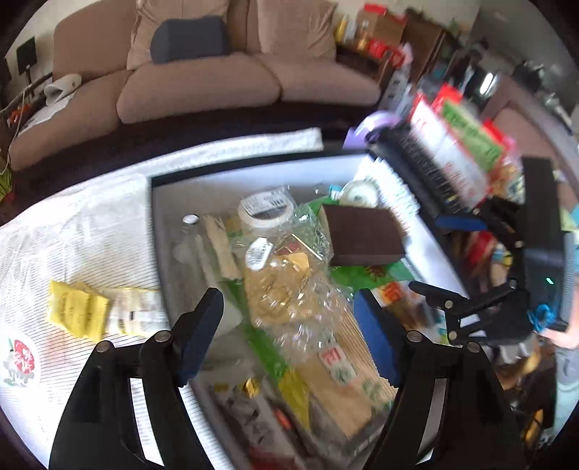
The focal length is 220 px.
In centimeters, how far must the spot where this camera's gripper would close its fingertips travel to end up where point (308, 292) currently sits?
8.5

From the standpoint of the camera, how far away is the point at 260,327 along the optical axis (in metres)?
0.184

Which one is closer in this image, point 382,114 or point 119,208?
point 119,208

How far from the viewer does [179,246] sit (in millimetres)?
203

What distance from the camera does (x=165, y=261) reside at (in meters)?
0.156

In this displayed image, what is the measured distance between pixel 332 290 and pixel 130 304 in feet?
0.774

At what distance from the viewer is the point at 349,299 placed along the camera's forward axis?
0.216 metres

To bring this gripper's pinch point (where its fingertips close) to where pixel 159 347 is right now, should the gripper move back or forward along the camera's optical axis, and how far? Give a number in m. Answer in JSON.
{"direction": "back", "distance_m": 0.066}

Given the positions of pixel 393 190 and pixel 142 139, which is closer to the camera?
pixel 393 190

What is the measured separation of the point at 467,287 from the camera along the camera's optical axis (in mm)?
193

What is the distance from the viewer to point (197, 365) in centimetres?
7.3

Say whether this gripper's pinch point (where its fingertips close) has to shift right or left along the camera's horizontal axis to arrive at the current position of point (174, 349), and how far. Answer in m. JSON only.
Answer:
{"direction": "left", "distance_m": 0.042}

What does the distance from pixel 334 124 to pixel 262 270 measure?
3.558ft

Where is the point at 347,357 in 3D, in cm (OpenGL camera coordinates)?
(5.7, -11.8, -18.5)

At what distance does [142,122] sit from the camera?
603mm

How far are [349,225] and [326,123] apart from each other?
3.196 ft

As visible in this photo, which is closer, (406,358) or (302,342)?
(406,358)

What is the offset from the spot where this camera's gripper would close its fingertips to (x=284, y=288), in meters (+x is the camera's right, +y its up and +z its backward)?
(-0.003, -0.017, -0.077)

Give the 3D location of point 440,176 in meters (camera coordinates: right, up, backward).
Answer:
(0.230, 0.085, -0.271)

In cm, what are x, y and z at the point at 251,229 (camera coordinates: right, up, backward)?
(-3.7, 0.4, -22.8)

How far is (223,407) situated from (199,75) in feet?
3.103

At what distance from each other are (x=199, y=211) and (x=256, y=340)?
0.498 ft

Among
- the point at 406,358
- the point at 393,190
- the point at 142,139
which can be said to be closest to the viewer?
the point at 406,358

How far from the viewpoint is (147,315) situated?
212 mm

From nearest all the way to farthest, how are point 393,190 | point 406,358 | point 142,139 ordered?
point 406,358 → point 393,190 → point 142,139

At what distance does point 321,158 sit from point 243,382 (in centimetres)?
25.3

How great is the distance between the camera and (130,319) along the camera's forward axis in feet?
0.665
